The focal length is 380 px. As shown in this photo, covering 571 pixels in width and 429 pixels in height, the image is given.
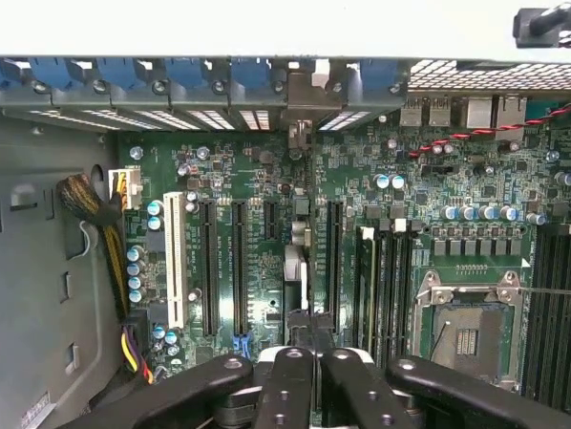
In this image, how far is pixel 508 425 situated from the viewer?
8.0 cm

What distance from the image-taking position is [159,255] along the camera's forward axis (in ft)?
0.809

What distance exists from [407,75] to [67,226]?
0.173m

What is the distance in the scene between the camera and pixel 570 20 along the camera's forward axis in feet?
0.293

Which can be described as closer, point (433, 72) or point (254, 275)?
point (433, 72)

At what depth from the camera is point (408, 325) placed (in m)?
0.257

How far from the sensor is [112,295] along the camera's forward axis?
24.0 cm

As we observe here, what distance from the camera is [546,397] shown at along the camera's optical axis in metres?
0.267

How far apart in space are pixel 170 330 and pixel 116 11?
20.9 cm

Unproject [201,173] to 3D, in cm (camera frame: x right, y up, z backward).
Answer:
(-5.3, 2.6, -24.1)

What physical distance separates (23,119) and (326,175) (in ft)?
0.531

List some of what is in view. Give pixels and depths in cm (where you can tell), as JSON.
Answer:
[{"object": "gpu", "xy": [302, 277]}, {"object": "open CPU socket", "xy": [466, 334], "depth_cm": 25.9}, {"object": "green motherboard", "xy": [242, 182], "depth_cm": 24.3}]

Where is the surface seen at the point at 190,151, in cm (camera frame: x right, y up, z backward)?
(-6.0, 4.0, -23.9)

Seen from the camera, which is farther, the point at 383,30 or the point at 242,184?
the point at 242,184

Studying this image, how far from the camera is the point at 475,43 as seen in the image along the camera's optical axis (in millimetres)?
90

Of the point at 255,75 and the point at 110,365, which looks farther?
the point at 110,365

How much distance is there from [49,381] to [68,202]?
0.279 feet

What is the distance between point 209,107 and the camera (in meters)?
0.137
